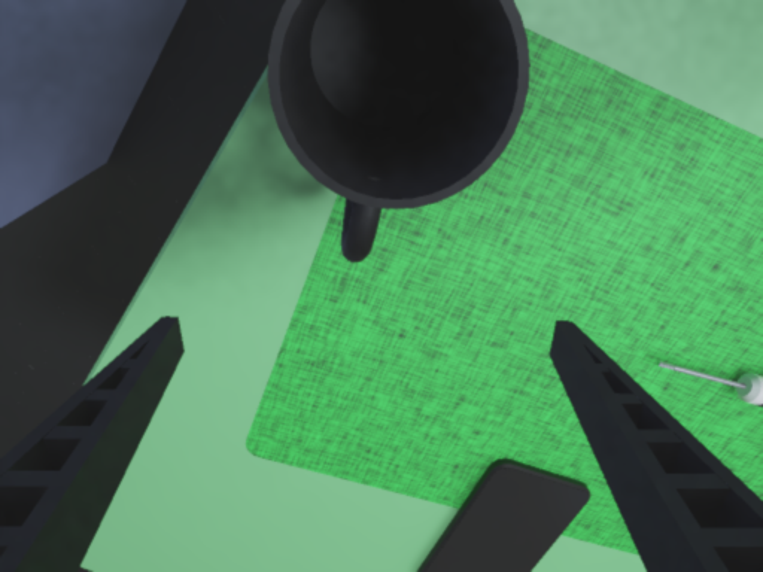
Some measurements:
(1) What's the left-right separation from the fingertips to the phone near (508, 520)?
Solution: 92 millimetres right
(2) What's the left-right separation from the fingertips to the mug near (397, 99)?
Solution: 13 millimetres right
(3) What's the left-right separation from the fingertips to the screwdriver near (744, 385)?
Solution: 222 millimetres right
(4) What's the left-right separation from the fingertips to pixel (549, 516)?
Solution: 120 millimetres right
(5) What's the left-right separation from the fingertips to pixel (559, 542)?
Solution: 135 millimetres right
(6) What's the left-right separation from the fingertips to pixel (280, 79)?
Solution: 23 millimetres left
